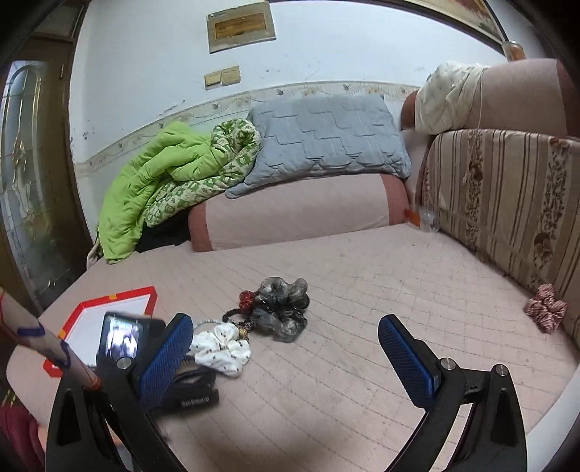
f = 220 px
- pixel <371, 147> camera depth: 69 cm
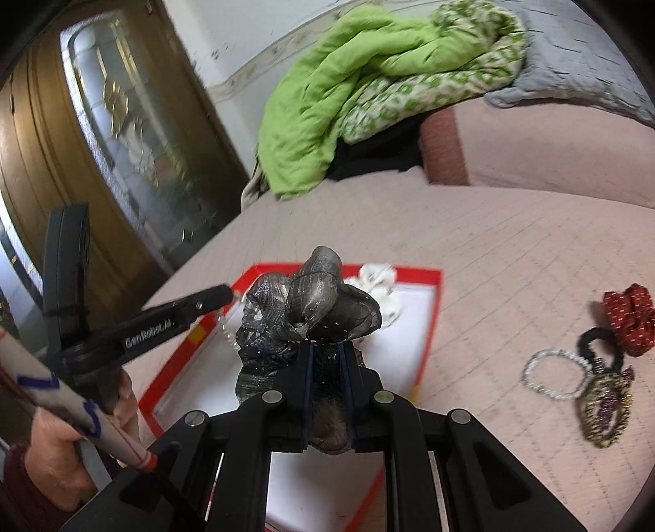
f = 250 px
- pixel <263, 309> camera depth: 14 cm
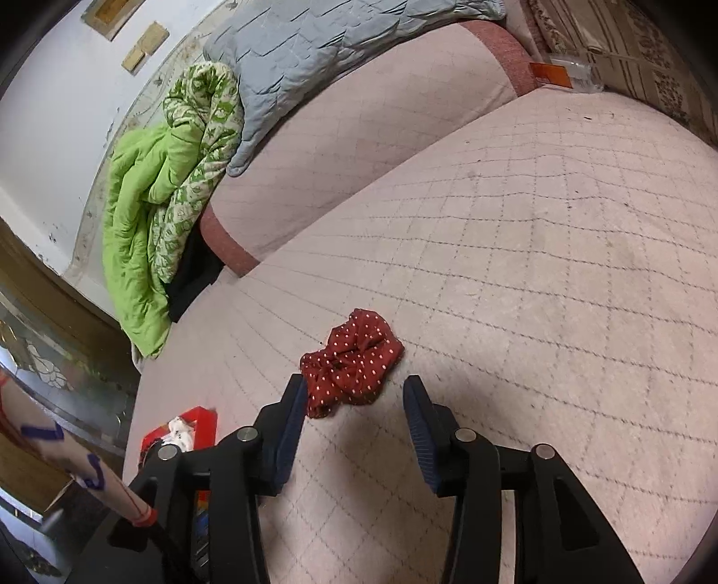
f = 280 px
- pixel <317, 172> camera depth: 44 cm
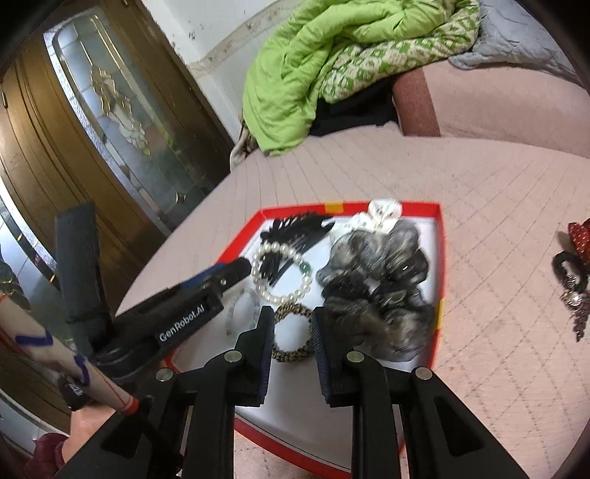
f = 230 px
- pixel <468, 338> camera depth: 13 cm
